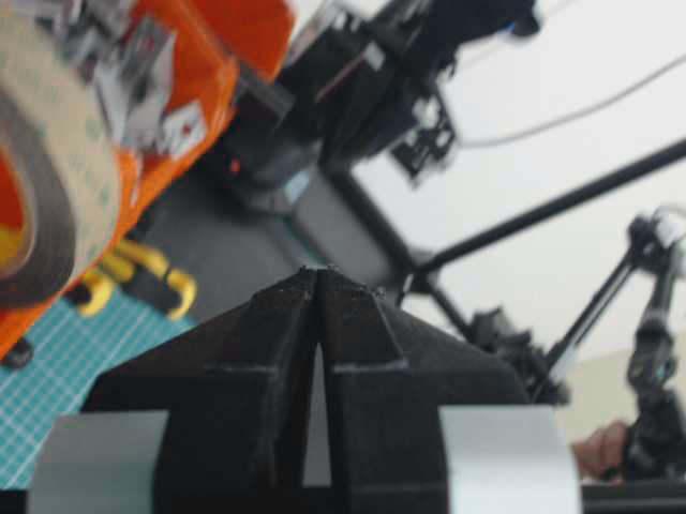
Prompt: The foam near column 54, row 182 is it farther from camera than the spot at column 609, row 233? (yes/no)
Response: No

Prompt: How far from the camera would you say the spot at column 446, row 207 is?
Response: About 196.4 centimetres

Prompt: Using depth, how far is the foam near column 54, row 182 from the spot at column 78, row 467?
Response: About 14.7 centimetres

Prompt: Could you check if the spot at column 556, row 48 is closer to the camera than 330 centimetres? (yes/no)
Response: Yes

